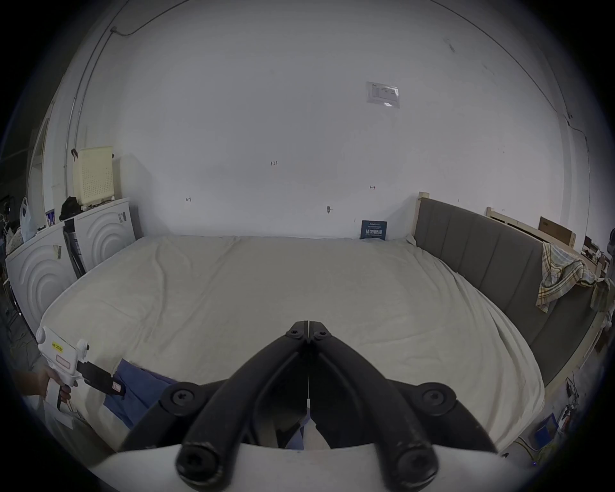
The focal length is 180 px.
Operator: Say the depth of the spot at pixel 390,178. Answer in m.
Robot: 1.041 metres
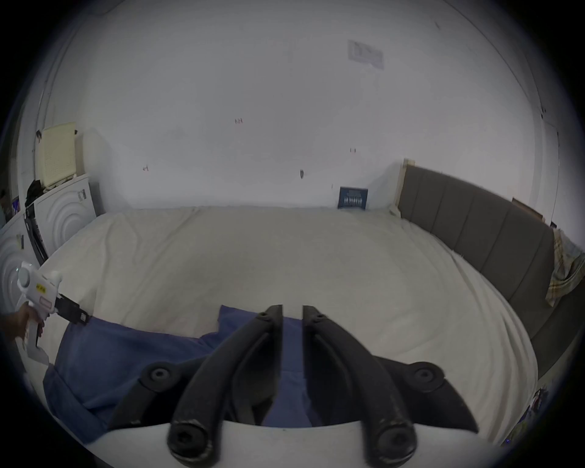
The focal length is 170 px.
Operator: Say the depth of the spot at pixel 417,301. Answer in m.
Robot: 0.325 metres
